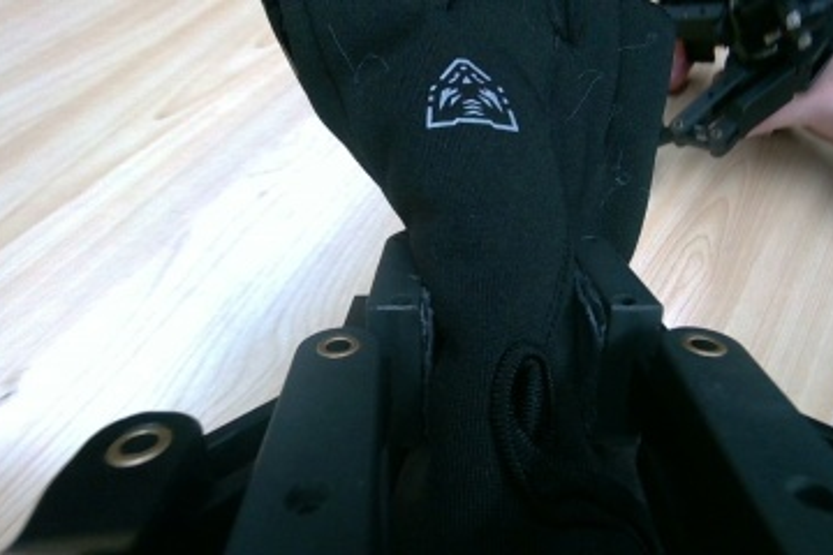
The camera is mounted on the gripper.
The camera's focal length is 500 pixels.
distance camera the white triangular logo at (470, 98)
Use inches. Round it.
4in.
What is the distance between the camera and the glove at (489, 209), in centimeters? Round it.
9cm.
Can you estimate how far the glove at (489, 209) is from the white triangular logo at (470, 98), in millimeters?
23mm.
